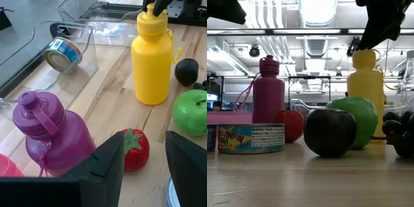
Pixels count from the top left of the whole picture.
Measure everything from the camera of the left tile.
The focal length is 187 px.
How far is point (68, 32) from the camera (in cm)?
61.6
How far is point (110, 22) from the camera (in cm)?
65.0
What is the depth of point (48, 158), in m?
0.193
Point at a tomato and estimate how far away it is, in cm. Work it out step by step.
Position in the image: (133, 150)
Opposite edges: (135, 129), (137, 169)
Size in the image = √((137 − 135)² + (169 − 129)²) = 40 px
Physical size ≈ 6.2 cm
Depth = focal length × physical size / size in the image = 187 × 6.2 / 40 = 29.0 cm
